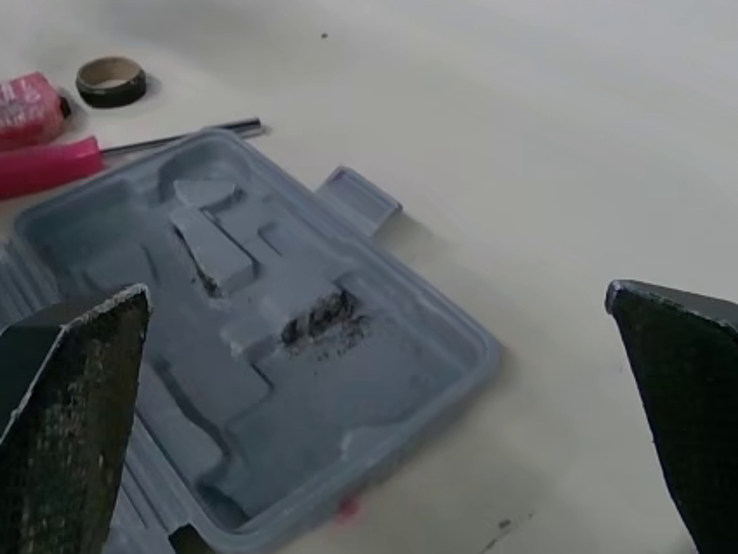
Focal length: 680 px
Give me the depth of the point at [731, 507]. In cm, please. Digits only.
7.7
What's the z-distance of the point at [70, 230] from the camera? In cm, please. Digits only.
30.4
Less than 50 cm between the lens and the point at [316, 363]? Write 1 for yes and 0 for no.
1
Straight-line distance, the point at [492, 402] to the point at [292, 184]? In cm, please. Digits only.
13.4
